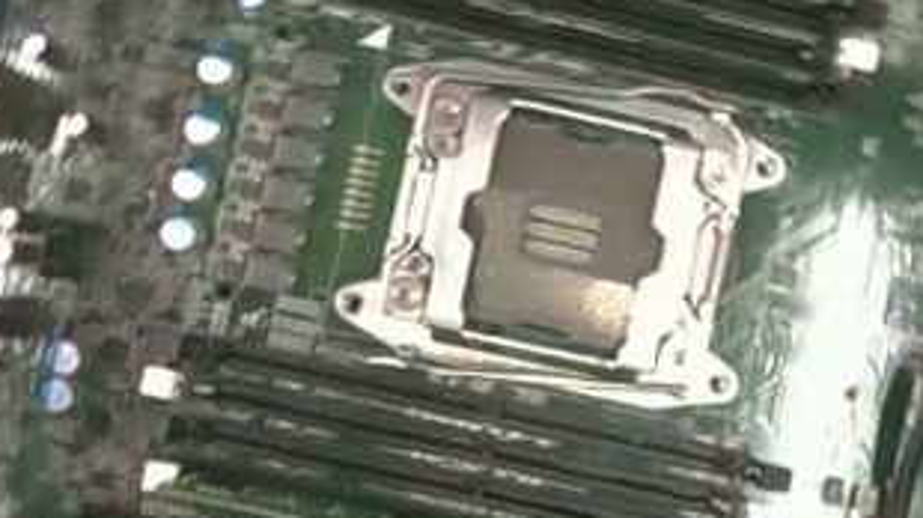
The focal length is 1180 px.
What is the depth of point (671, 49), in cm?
29.8
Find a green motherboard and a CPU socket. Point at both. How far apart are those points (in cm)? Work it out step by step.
Green motherboard: at (290, 7), depth ≈ 29.5 cm
CPU socket: at (561, 230), depth ≈ 29.5 cm
Gap across the image ≈ 8.8 cm
Depth gap = 29.5 - 29.5 = 0.0 cm
Total distance = √(gap across the image² + depth gap²) = √(8.8² + 0.0²) = 8.8 cm
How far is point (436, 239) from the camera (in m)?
0.291
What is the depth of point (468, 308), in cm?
29.4
